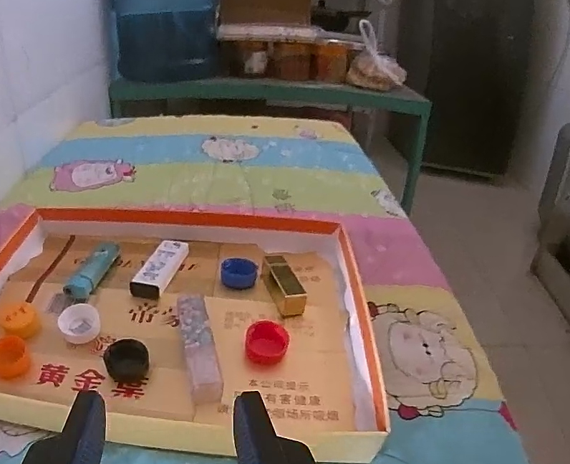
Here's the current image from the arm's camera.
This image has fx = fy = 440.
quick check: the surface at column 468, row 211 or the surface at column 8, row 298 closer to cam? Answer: the surface at column 8, row 298
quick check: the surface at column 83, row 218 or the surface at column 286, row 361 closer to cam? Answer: the surface at column 286, row 361
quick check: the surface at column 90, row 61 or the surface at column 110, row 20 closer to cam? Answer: the surface at column 90, row 61
